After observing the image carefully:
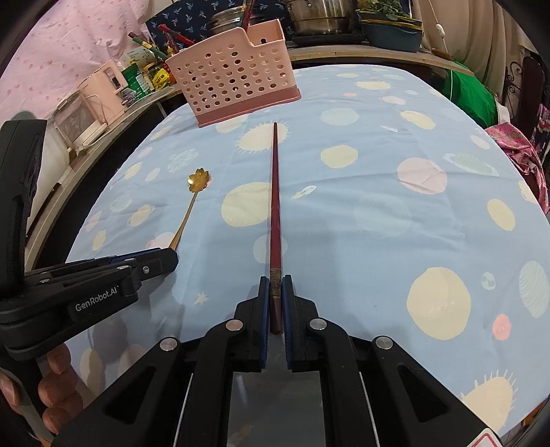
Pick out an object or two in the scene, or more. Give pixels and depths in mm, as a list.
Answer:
- dark red chopsticks (275, 213): 159 mm
- caddy (237, 89): 279 mm

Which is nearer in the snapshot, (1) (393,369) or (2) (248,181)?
(1) (393,369)

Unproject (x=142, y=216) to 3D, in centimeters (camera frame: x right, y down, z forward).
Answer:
(-16.1, -1.8, 22.0)

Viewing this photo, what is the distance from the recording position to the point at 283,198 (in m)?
0.172

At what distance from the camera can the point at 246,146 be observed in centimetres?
23.6

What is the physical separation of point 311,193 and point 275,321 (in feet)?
0.334

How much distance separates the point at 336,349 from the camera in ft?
0.200

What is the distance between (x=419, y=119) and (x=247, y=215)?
0.791 feet

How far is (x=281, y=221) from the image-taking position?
0.522 ft

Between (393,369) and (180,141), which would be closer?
(393,369)

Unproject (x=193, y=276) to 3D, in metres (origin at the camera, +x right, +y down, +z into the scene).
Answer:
(-0.063, 0.034, 0.151)

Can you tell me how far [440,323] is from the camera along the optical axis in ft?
0.285

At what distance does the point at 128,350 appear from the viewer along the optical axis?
4.90 inches

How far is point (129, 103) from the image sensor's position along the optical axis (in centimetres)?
63.1

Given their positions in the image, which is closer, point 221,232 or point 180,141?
point 221,232

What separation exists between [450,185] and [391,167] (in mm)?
57

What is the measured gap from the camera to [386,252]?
0.123 metres

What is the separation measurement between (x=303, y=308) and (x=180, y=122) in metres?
0.473
